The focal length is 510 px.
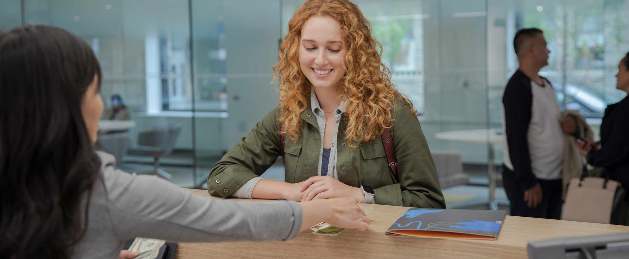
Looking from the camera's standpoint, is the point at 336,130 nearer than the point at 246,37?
Yes

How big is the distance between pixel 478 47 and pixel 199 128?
315 centimetres

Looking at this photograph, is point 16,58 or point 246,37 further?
point 246,37

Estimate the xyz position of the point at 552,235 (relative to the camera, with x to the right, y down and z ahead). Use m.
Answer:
(0.65, 0.29, 1.39)

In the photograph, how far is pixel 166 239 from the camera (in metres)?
1.11

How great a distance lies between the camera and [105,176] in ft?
3.44

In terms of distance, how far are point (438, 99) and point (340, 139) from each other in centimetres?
315

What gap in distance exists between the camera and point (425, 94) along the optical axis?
16.4 ft

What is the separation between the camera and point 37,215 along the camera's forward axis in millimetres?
969

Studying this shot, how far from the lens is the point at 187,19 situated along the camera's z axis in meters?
5.64

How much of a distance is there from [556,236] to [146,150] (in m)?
5.34

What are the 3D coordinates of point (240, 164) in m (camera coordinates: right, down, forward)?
(-0.31, 0.14, 2.10)

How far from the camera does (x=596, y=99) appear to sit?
456cm

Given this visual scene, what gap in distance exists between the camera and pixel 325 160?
81.4 inches

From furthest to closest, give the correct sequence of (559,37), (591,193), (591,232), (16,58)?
(559,37) > (591,193) > (591,232) > (16,58)

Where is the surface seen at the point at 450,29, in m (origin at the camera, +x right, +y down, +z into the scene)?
(1.29, -0.95, 4.84)

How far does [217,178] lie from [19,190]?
41.0 inches

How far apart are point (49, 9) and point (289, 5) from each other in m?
2.81

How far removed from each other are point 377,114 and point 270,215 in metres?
0.89

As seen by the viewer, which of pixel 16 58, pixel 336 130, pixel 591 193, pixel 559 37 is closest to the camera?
pixel 16 58

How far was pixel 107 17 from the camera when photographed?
18.8 ft

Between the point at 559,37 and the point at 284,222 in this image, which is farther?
the point at 559,37

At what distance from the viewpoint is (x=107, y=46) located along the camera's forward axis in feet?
19.0
